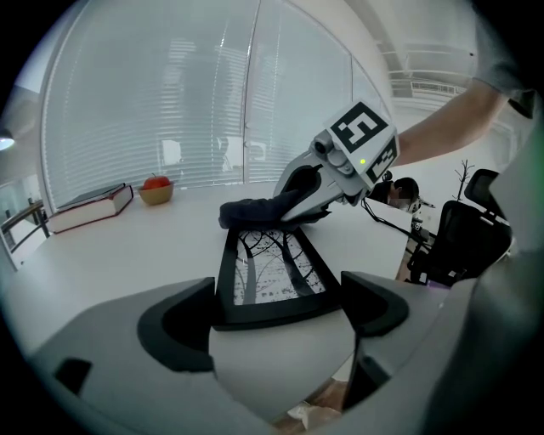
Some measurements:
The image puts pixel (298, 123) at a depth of 711 mm.
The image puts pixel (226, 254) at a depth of 143 mm.
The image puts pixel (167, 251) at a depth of 146 mm.
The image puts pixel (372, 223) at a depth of 275 mm.
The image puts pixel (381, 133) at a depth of 93 mm.
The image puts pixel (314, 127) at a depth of 784 mm.
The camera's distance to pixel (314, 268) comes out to 136 mm.
